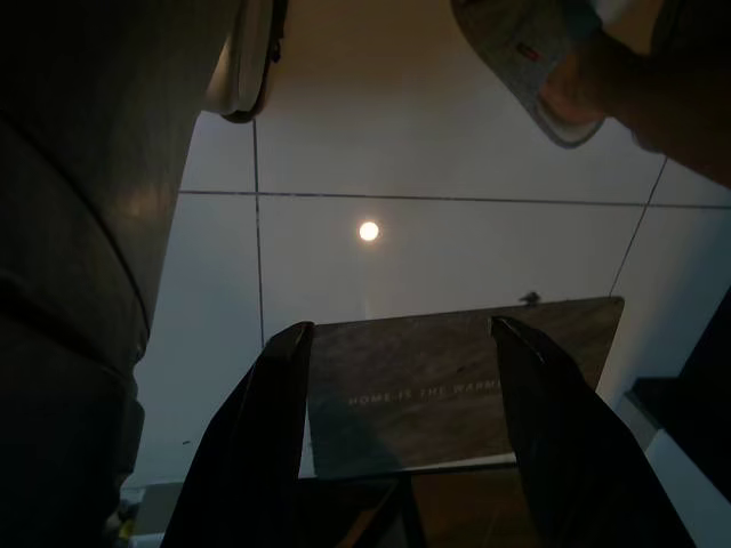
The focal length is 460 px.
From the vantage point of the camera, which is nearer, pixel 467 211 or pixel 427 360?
pixel 467 211

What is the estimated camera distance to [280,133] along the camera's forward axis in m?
0.55

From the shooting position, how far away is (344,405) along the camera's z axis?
0.79 m

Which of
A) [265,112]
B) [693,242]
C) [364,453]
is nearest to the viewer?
[265,112]

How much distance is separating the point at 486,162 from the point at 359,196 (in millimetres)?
168

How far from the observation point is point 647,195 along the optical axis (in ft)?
2.18

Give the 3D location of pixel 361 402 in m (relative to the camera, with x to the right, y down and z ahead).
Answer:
(-0.011, 0.232, 0.788)

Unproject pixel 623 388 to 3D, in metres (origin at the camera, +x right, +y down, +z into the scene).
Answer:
(0.474, 0.227, 0.856)

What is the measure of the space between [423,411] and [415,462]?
5.27 inches

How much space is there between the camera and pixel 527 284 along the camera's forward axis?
0.71 metres

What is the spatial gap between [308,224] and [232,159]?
0.409ft

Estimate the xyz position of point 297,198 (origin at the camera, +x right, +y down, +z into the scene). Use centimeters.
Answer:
(-9.0, -8.8, 59.0)

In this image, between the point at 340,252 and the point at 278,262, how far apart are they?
3.42 inches

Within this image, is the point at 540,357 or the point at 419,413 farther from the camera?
the point at 419,413

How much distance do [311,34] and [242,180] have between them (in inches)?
7.46

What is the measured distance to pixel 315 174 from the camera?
0.58 meters

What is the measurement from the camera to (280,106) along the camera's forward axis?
0.53m

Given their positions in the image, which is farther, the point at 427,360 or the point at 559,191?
the point at 427,360

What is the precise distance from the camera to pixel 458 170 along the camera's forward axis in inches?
23.38

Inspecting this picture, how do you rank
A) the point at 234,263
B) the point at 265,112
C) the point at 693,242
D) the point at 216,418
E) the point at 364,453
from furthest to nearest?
the point at 364,453 > the point at 693,242 > the point at 234,263 > the point at 265,112 > the point at 216,418

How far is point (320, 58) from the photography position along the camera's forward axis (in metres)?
0.51

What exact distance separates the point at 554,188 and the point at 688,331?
0.42m

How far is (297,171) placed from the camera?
575mm
